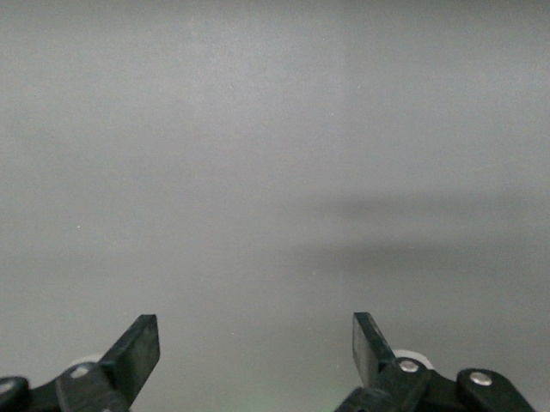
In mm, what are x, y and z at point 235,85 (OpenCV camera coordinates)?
(-59, -177, 472)

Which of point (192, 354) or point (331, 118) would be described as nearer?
point (331, 118)

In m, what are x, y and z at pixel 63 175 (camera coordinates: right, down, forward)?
(-0.340, -0.054, 0.524)

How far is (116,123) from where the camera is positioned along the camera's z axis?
1.631ft

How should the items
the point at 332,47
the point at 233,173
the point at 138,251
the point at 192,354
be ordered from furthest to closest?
the point at 192,354, the point at 138,251, the point at 233,173, the point at 332,47

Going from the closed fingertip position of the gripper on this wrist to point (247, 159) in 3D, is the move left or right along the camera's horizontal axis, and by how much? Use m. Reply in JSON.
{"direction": "left", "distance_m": 0.034}

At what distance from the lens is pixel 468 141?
0.471m

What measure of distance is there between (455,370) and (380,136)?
1.388 ft

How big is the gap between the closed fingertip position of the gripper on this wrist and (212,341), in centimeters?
46.2

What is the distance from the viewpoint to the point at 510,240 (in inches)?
19.80

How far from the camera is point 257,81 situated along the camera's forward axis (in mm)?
469

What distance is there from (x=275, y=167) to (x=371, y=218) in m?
0.165

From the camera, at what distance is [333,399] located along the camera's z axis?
1.963ft

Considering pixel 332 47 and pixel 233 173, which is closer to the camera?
pixel 332 47

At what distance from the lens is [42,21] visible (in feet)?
1.537

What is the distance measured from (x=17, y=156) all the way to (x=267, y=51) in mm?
424

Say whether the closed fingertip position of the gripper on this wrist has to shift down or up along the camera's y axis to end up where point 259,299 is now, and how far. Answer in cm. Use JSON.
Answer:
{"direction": "down", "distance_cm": 8.7}

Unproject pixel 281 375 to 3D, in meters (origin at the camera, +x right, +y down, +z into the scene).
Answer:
(0.007, 0.296, 0.591)

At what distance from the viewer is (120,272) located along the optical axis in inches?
22.03

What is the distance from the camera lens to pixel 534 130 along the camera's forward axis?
462mm

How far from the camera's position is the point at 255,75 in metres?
0.467

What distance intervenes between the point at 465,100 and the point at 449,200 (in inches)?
5.58

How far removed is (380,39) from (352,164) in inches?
6.71

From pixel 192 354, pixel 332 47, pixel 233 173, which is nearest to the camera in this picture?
pixel 332 47

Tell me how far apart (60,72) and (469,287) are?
0.706 m

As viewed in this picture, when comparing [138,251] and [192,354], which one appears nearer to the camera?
[138,251]

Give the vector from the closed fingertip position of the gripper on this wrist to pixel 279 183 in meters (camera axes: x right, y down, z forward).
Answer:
(0.013, -0.102, 0.339)
